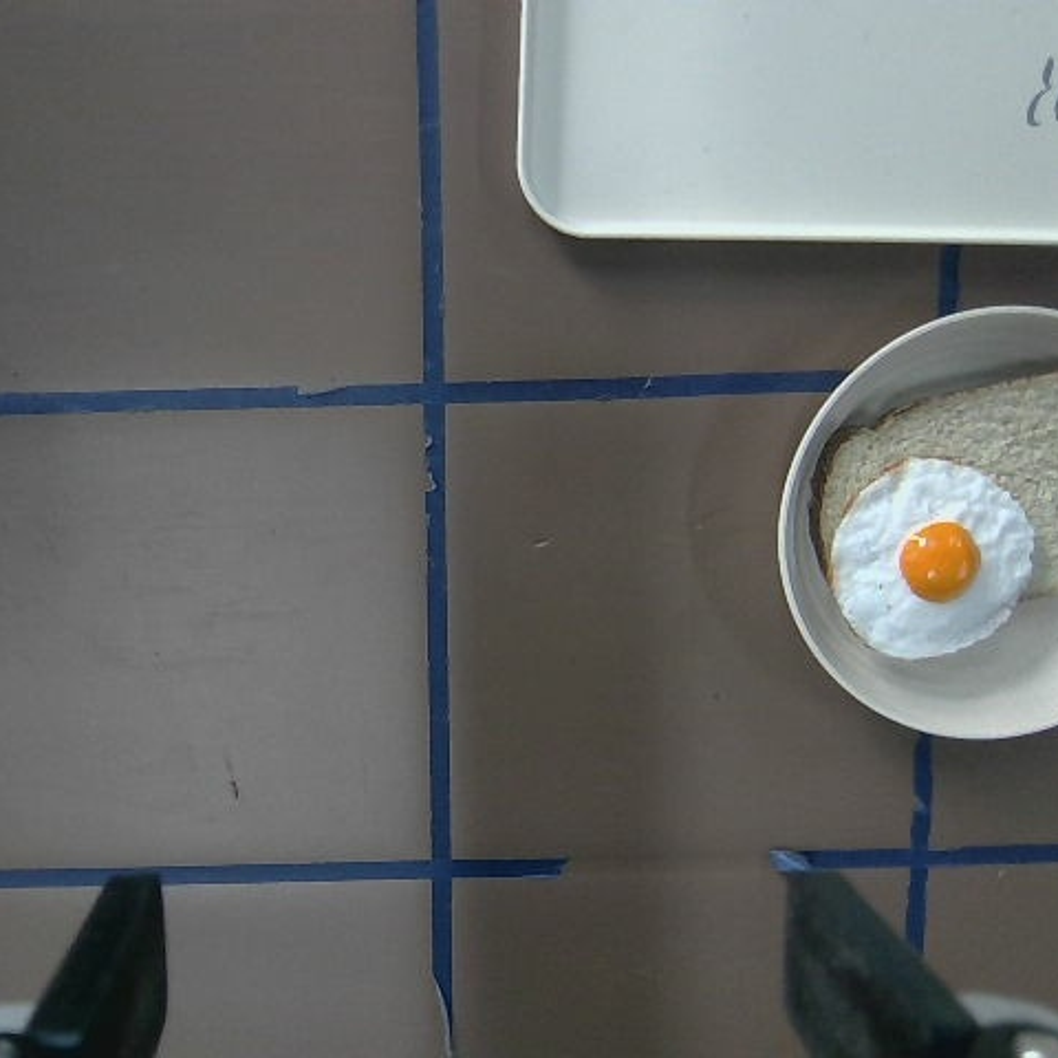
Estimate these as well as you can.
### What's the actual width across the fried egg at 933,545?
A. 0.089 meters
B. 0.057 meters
A.

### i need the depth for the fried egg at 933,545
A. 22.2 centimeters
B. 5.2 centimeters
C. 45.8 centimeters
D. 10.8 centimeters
C.

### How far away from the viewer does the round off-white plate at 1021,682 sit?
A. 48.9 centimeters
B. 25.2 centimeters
A.

